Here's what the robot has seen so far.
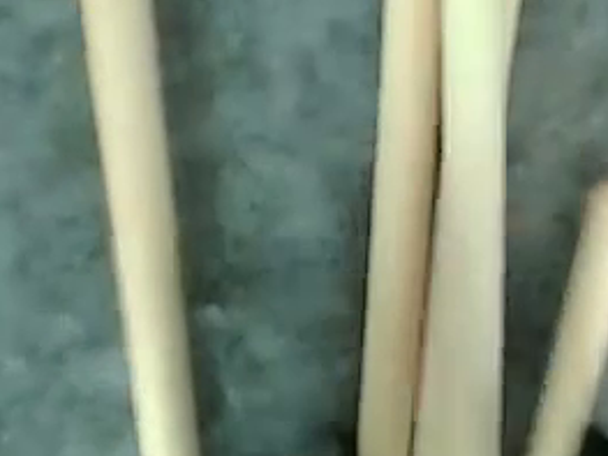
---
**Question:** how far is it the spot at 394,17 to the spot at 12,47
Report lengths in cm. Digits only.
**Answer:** 4.1

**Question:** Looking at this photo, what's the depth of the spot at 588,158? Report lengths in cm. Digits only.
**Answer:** 11.3

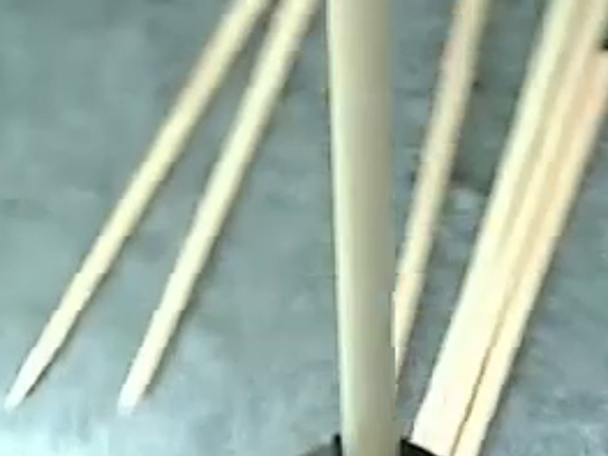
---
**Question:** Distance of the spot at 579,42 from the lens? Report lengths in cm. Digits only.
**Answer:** 22.1

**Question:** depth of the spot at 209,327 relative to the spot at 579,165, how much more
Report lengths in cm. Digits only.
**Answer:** 5.9

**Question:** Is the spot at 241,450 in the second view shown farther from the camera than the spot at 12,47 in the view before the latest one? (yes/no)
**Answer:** yes

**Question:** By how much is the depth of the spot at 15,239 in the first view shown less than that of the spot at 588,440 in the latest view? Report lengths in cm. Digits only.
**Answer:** 11.7

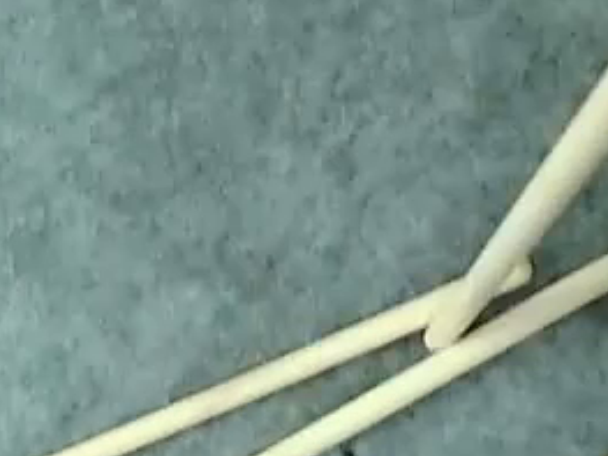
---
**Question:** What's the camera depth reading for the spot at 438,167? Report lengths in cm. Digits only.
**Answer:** 21.7

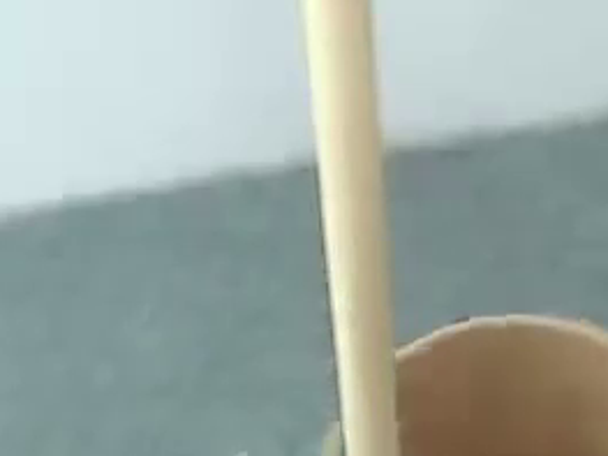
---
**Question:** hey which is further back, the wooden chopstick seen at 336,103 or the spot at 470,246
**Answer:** spot at 470,246

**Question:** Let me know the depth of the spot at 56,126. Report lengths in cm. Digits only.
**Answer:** 48.1

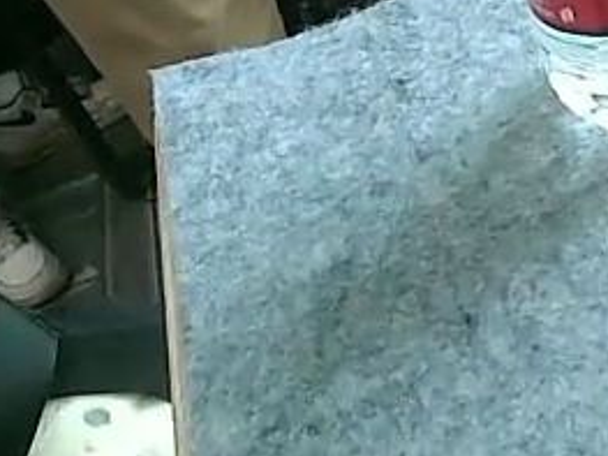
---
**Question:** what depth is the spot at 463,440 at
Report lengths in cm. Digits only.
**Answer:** 21.9

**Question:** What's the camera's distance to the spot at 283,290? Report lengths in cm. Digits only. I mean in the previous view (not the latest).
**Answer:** 39.9

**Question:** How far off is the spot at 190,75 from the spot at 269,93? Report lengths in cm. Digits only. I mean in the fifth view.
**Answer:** 3.4

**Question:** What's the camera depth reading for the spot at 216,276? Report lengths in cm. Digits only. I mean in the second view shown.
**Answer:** 28.0

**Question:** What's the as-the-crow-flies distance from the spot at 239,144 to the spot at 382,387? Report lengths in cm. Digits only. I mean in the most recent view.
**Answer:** 10.8

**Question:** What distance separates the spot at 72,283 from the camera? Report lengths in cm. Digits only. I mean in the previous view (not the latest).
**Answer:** 40.6

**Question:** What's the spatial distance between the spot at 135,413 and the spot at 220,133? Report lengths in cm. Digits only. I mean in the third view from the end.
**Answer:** 6.6

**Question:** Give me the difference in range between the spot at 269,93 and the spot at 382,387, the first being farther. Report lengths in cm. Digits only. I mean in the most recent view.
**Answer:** 9.3

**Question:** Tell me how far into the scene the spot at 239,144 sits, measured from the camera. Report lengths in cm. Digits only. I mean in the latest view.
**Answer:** 31.8

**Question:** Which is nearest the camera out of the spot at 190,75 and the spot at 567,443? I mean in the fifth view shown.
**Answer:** spot at 567,443

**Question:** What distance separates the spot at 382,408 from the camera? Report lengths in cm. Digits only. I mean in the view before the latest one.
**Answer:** 12.1

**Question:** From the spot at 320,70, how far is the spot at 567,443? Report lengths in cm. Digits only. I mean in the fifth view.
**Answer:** 16.0

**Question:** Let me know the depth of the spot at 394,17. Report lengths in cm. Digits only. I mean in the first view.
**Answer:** 11.0

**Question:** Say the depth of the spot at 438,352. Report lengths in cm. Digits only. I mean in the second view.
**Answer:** 25.3

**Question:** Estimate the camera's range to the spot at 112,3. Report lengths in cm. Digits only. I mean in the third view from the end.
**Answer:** 25.8

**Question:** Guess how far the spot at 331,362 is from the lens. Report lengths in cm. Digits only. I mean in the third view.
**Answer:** 22.0

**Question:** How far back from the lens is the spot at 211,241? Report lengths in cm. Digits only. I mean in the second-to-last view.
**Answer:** 41.4

